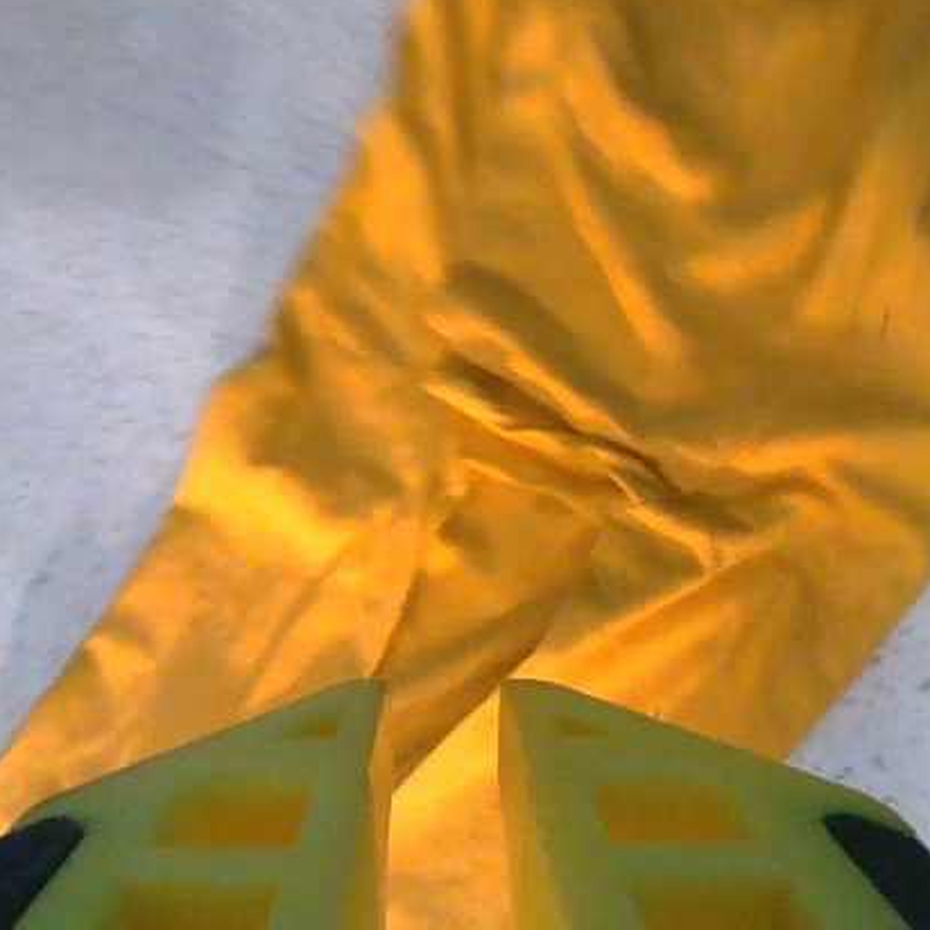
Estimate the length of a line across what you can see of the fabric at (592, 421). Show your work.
Real size ≈ 22.9 cm
Edges: (301, 268), (916, 592)
Size in pixels = √((916 − 301)² + (592 − 268)²) = 695 px
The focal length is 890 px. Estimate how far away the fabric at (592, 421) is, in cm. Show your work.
Depth = focal length × real size / size in pixels = 890 × 22.9 / 695 = 29.3 cm
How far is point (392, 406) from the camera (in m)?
0.312
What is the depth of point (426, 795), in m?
0.282
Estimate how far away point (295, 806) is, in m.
0.069
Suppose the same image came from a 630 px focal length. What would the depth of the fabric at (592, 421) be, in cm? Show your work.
Depth = focal length × real size / size in pixels = 630 × 22.9 / 695 = 20.8 cm
